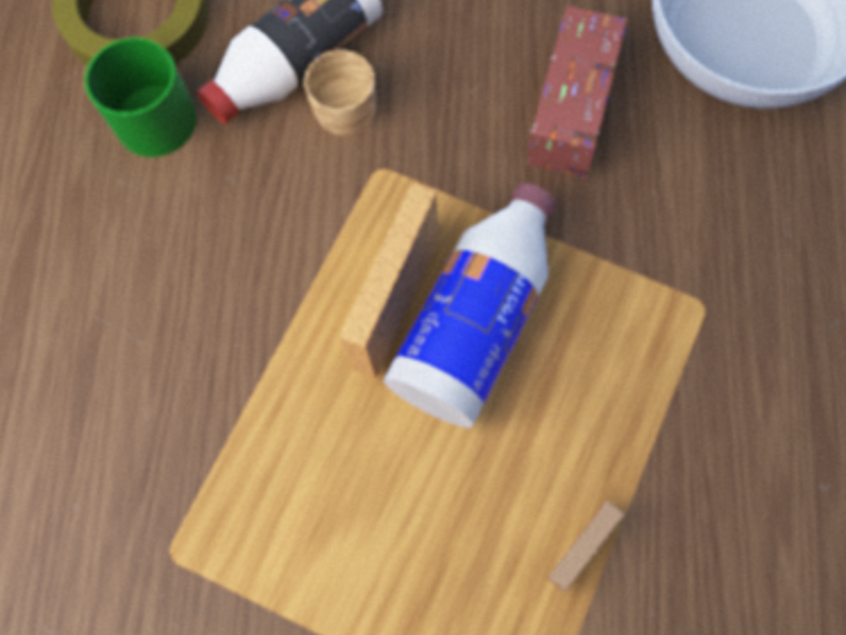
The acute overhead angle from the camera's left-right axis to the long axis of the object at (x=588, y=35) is 74 degrees.
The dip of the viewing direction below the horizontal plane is 72 degrees.
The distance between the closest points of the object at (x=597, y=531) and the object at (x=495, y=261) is 9 cm.
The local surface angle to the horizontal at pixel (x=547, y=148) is 89 degrees.
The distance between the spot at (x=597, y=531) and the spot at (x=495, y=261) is 18 cm.
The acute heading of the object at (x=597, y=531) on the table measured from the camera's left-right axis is 50 degrees.
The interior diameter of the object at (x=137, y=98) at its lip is 6 cm.
